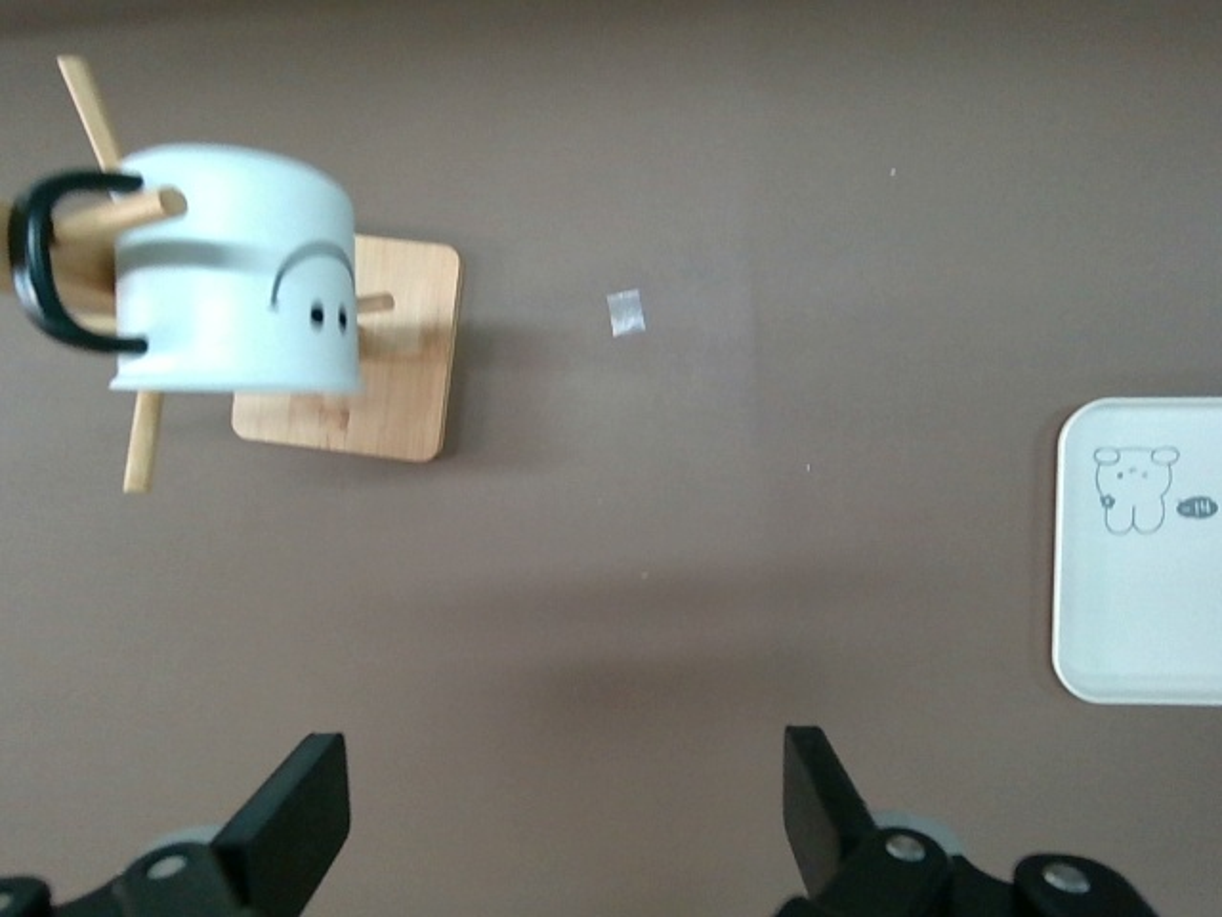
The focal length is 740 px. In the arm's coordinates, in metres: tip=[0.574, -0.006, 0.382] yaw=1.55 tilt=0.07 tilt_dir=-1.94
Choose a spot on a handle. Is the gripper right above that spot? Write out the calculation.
Handle: at (31, 234)
Going straight down, the gripper lands at: (640, 517)
Offset right in the picture ≈ -0.175 m
Offset up in the picture ≈ 0.133 m
Picture right, in the arm's axes = (cos(yaw), sin(yaw)) = (cos(1.55), sin(1.55)) = (0.021, 1.000)
Picture up, in the arm's axes = (-sin(yaw), cos(yaw)) = (-1.000, 0.021)
Move = offset right × picture right + offset up × picture up = -0.175 × (0.021, 1.000) + 0.133 × (-1.000, 0.021) = (-0.137, -0.172) m
Target = tip + move = (0.574, -0.006) + (-0.137, -0.172) = (0.437, -0.178) m
Length of the move = √((-0.137)² + (-0.172)²) = 0.220 m
Lined up (within 0.02 m)? 0.220 ≥ 0.02, so no
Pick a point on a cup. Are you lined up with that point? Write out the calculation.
Cup: at (235, 291)
Going straight down, the gripper lands at: (640, 517)
Offset right in the picture ≈ -0.137 m
Offset up in the picture ≈ 0.123 m
Picture right, in the arm's axes = (cos(yaw), sin(yaw)) = (cos(1.55), sin(1.55)) = (0.021, 1.000)
Picture up, in the arm's axes = (-sin(yaw), cos(yaw)) = (-1.000, 0.021)
Move = offset right × picture right + offset up × picture up = -0.137 × (0.021, 1.000) + 0.123 × (-1.000, 0.021) = (-0.126, -0.134) m
Target = tip + move = (0.574, -0.006) + (-0.126, -0.134) = (0.448, -0.140) m
Length of the move = √((-0.126)² + (-0.134)²) = 0.184 m
Lined up (within 0.02 m)? 0.184 ≥ 0.02, so no
